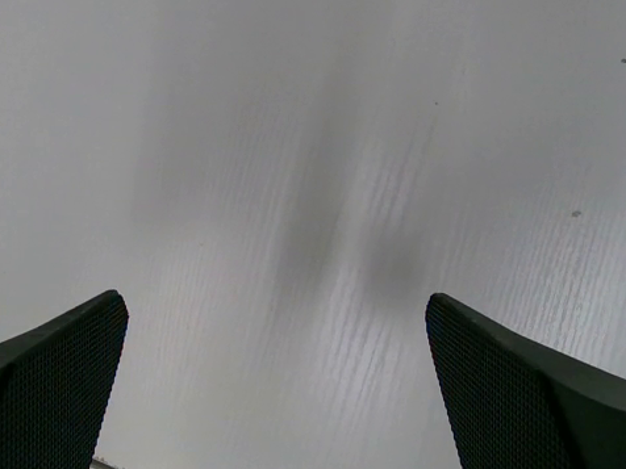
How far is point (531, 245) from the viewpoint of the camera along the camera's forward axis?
253mm

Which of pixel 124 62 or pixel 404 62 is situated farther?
pixel 124 62

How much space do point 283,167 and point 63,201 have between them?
0.469 ft

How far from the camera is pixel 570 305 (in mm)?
251

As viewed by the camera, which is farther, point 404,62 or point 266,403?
point 266,403

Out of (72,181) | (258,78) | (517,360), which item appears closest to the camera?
(517,360)

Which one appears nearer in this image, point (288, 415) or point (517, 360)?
point (517, 360)

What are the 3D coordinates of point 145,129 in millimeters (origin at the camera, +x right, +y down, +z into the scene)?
(-98, -61, 295)

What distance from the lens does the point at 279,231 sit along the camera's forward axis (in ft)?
0.920

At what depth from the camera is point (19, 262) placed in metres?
0.320

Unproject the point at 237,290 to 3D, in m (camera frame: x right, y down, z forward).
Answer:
(-0.043, 0.032, 0.288)

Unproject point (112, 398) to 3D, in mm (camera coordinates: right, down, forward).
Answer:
(-125, 102, 310)

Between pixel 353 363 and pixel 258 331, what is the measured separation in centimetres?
5.5

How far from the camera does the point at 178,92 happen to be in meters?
0.289

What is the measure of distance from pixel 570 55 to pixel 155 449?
1.014ft

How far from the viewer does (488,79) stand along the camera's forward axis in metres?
0.253

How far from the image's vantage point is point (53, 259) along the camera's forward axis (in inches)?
12.36

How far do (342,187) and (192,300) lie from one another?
108mm

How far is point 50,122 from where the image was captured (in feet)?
1.014

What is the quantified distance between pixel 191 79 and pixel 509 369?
0.802 feet

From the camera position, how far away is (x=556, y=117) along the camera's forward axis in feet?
0.813

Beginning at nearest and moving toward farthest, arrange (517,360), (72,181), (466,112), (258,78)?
(517,360) < (466,112) < (258,78) < (72,181)

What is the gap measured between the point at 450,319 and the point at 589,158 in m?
0.159
